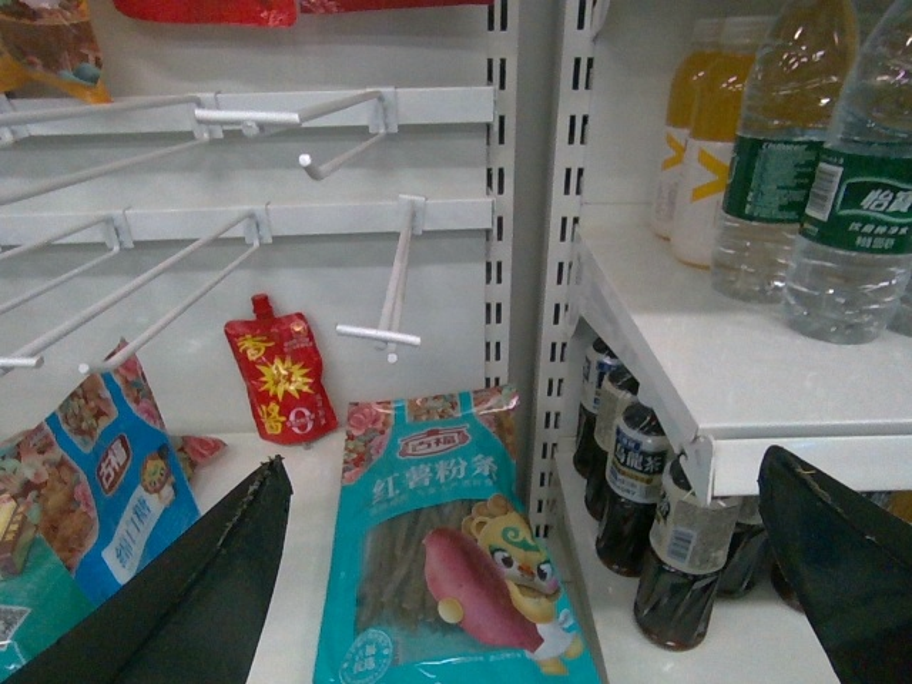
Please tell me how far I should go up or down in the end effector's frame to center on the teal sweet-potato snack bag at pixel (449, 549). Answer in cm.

down by 30 cm

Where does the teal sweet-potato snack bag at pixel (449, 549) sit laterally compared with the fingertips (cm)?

left by 2 cm

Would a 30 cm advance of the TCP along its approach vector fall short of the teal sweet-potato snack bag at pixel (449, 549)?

no

